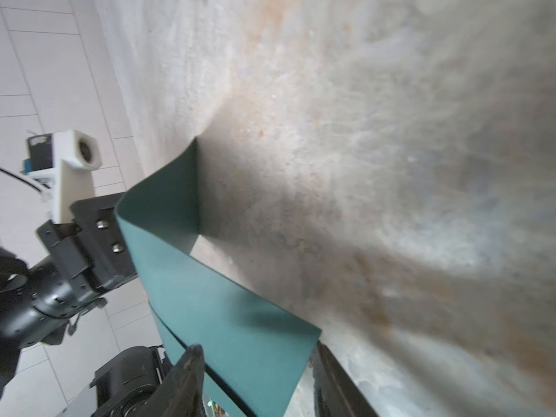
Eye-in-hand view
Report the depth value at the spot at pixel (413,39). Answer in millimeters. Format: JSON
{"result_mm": 65}

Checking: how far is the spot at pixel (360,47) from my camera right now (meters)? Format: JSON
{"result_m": 0.075}

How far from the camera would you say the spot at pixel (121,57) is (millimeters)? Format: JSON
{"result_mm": 384}

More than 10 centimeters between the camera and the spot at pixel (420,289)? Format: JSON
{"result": false}

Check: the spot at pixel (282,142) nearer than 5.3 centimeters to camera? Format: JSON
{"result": false}

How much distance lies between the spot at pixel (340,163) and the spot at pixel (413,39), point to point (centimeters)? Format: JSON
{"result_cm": 3.7}

